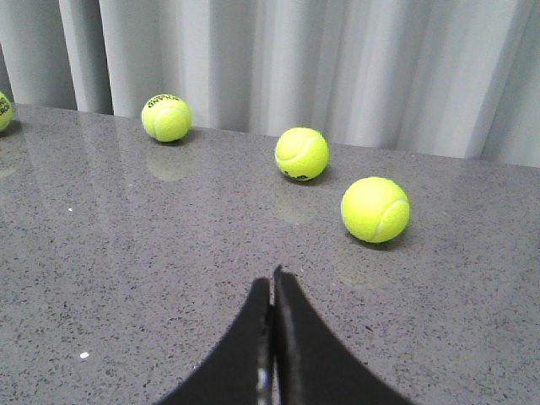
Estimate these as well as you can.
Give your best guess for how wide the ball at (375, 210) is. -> 6.5 centimeters
